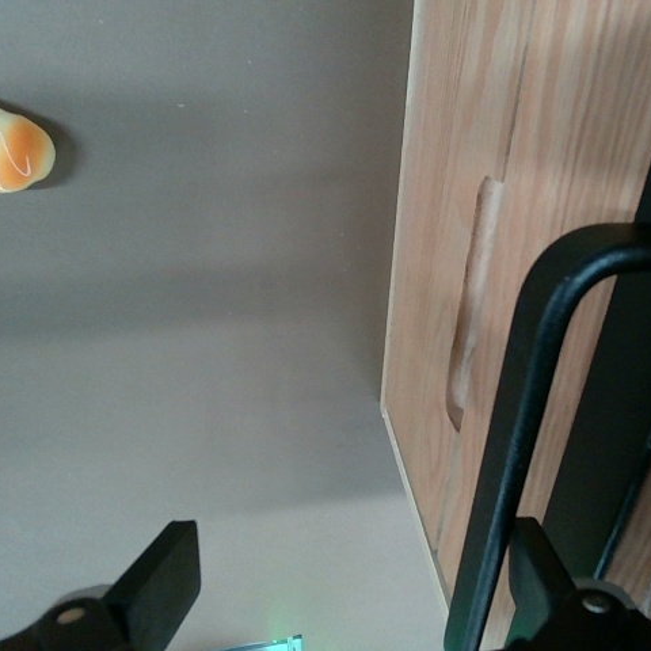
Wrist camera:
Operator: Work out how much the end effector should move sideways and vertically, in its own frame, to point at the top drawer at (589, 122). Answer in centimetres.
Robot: In the gripper's own frame, pointing the fingers straight at the top drawer at (589, 122) calls for a shift of 7.0 centimetres right and 11.4 centimetres up.
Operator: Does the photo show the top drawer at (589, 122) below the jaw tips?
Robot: No.
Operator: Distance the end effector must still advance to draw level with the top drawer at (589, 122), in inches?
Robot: 0.2 inches forward.
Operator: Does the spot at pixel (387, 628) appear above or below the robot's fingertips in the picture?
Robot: The spot at pixel (387, 628) appears below the robot's fingertips in the picture.
